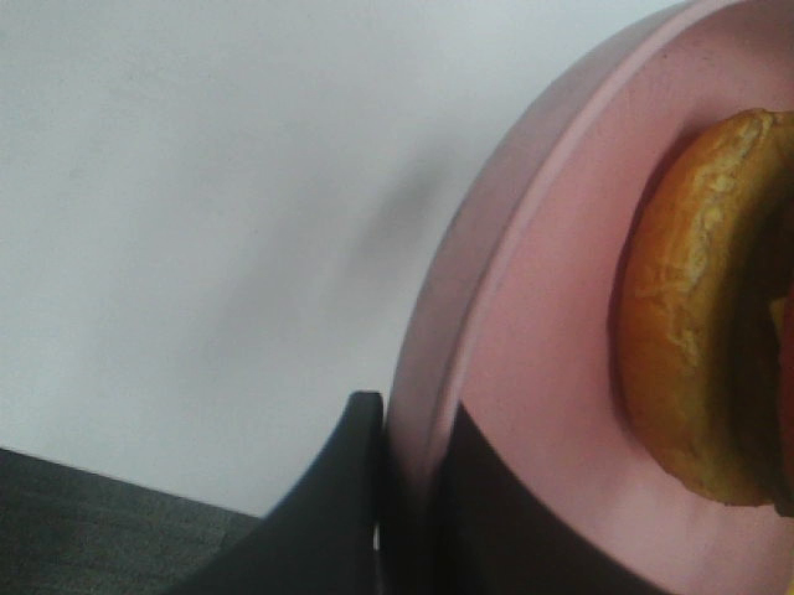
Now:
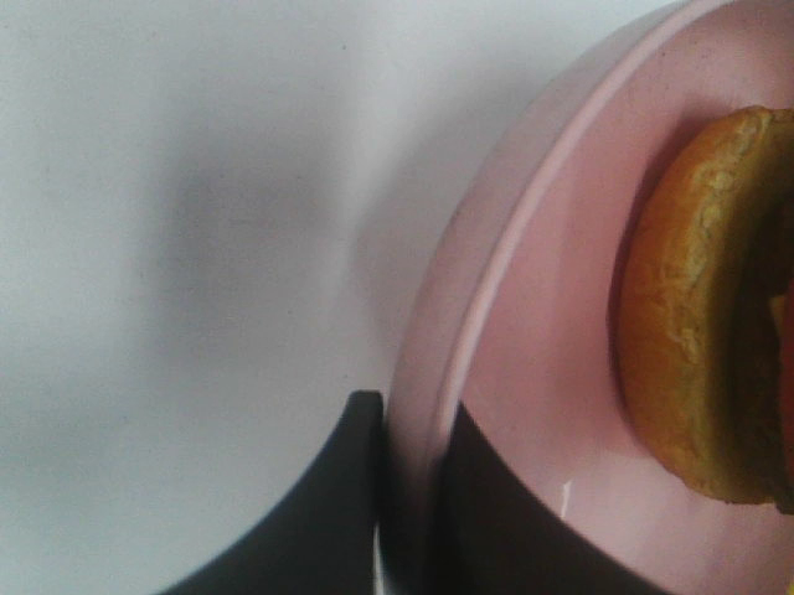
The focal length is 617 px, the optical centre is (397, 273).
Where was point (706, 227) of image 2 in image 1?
moved
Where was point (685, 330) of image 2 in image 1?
moved
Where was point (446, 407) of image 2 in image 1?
moved
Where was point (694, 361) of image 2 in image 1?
moved
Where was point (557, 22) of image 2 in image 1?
[495, 57]
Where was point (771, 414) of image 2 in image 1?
moved
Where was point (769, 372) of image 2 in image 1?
moved
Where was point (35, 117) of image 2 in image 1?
out of view
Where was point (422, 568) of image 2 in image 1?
on the gripper
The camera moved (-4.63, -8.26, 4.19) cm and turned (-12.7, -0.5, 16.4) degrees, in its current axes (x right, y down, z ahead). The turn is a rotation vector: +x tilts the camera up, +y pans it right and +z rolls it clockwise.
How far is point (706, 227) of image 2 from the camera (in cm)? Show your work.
In image 1: it moved, so can't triangulate
Depth ≈ 13.7 cm
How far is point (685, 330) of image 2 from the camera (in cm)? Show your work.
In image 1: it moved, so can't triangulate
Depth ≈ 13.8 cm
